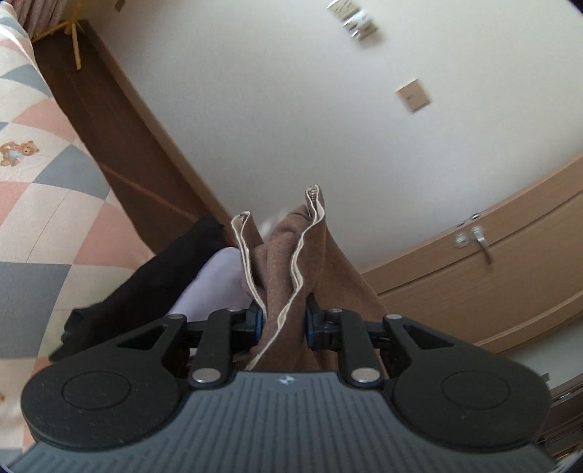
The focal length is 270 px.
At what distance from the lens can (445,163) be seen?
874 millimetres

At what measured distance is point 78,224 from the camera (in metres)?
0.32

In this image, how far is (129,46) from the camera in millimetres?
971

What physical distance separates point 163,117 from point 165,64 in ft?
0.90

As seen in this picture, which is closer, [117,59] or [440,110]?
[440,110]

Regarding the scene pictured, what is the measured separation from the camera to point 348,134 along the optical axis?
952mm

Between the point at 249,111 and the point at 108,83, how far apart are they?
86.3cm

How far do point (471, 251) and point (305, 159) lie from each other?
74.8 centimetres

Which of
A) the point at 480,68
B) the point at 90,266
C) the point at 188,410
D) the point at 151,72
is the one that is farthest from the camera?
the point at 151,72

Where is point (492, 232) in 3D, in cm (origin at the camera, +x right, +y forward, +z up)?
(73.9, 78.9, 2.1)

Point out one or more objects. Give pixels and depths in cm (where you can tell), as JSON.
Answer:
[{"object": "wooden floor", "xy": [120, 146], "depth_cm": 106.0}, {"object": "pale wooden door", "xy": [491, 277], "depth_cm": 87.0}, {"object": "patchwork quilt", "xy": [44, 153]}, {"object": "small teddy bear motif", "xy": [18, 153]}, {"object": "metal handle", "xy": [482, 241], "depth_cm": 81.3}]

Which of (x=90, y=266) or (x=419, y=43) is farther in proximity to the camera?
(x=419, y=43)

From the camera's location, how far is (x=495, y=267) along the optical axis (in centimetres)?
84.5

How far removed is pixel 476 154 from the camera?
80.6 centimetres

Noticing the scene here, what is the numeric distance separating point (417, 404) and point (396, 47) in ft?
3.33

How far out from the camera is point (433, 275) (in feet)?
3.21

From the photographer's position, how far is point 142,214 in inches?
42.33

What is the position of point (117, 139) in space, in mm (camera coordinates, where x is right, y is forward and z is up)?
(-801, 1054, 465)
